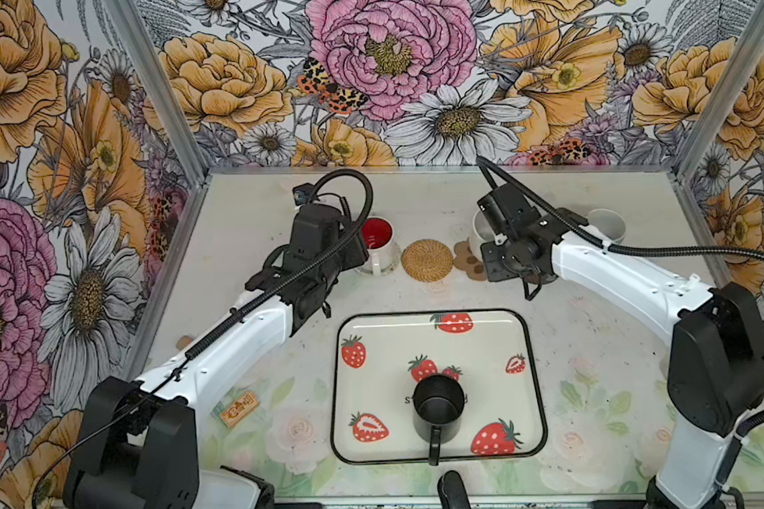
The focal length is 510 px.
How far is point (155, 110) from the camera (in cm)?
109.9
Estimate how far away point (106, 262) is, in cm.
91.6
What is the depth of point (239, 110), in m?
1.157
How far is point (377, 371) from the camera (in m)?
0.917
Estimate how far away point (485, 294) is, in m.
1.032
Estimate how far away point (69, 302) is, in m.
0.820
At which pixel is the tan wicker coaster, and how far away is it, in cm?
(428, 261), 107.0 cm
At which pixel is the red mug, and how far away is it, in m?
(382, 247), 0.992 m
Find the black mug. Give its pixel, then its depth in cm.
(438, 401), 86.7 cm
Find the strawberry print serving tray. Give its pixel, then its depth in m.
(380, 357), 0.931 m
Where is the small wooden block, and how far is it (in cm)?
(239, 402), 86.3 cm
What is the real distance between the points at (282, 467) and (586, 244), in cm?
59.1
